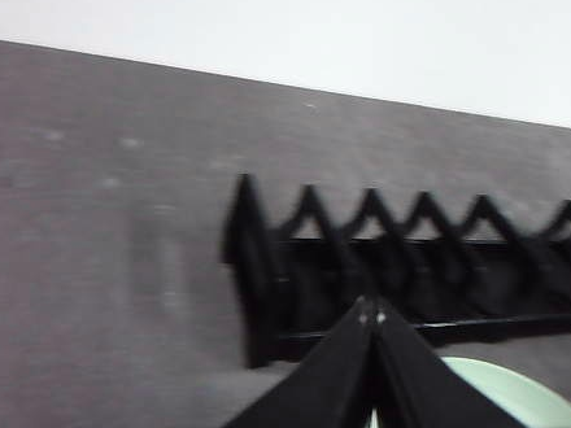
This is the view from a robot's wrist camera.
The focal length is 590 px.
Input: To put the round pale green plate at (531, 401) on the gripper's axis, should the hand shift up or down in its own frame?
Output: down
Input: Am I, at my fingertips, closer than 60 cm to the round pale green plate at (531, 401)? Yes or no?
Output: yes
